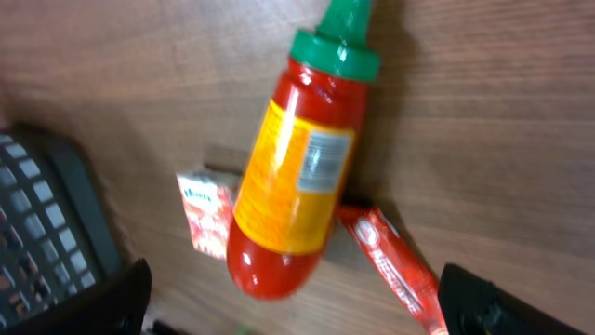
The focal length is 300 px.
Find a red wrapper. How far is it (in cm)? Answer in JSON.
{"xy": [412, 282], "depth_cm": 18.0}
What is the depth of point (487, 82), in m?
0.13
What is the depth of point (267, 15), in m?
0.17
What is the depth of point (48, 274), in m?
0.35
